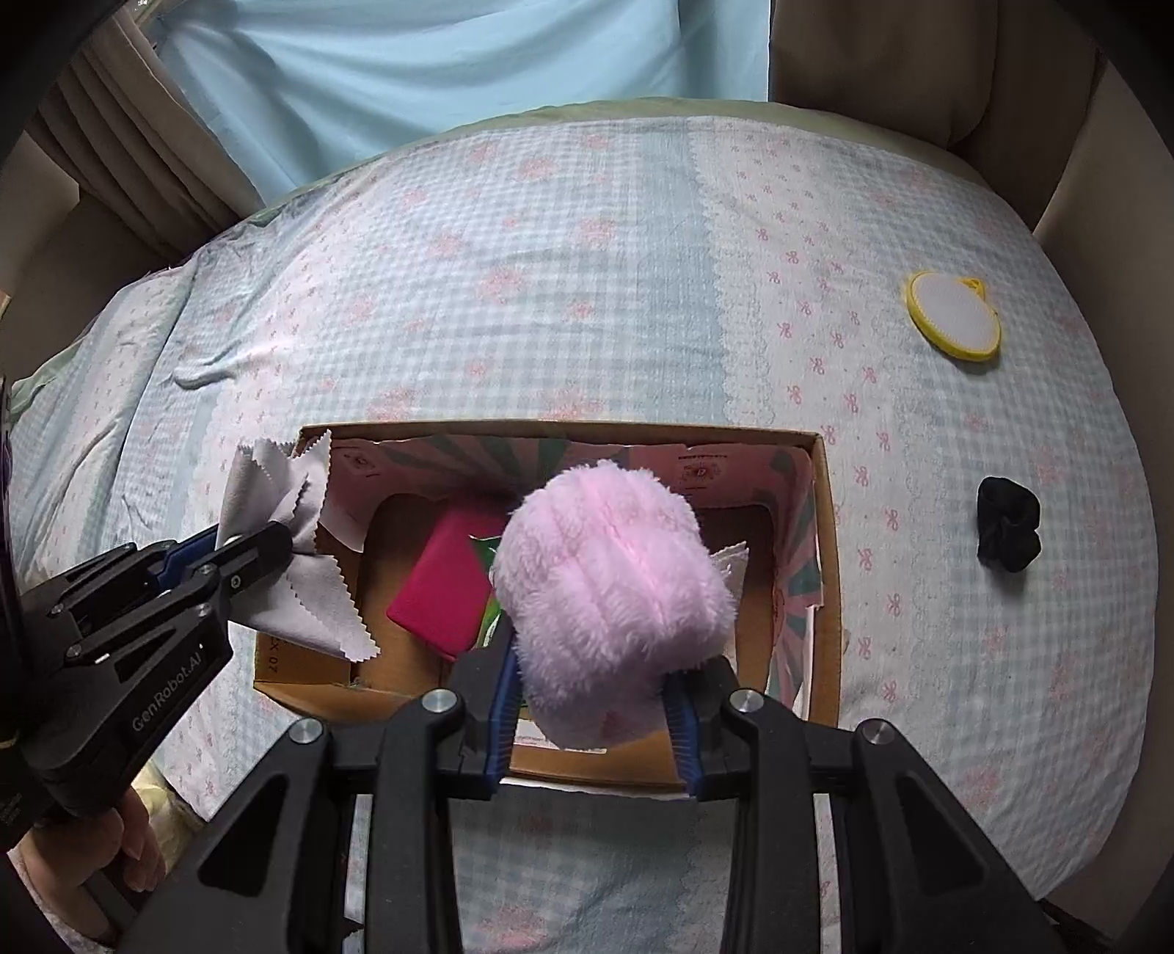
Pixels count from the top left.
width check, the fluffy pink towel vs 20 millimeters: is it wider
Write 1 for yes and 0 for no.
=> 1
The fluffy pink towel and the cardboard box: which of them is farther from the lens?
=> cardboard box
